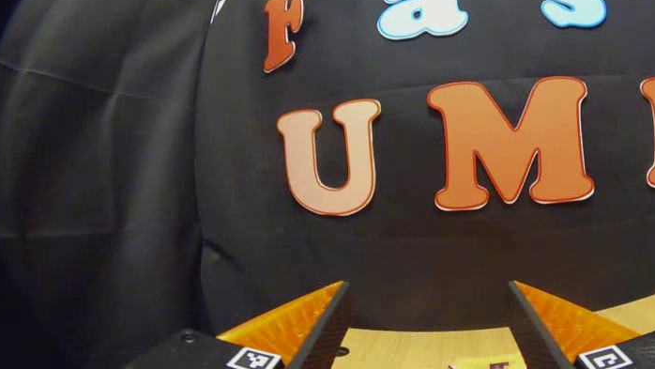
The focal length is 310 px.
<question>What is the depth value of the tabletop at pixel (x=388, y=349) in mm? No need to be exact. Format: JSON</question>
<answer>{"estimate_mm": 652}</answer>
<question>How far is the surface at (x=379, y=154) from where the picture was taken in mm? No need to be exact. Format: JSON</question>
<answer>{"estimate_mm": 728}</answer>
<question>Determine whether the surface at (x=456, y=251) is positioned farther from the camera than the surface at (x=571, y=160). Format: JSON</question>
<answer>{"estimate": true}</answer>
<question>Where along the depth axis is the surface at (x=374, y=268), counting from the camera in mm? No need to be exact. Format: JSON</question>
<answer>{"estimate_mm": 760}</answer>
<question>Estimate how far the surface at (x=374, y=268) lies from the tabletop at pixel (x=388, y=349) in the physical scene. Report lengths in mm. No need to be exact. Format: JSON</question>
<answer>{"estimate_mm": 254}</answer>
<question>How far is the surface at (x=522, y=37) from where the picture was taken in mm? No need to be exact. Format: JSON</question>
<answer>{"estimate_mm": 532}</answer>
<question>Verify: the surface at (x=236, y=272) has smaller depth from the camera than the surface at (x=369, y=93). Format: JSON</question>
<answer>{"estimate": false}</answer>
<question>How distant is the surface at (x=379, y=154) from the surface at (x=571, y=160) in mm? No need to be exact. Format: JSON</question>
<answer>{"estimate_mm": 462}</answer>
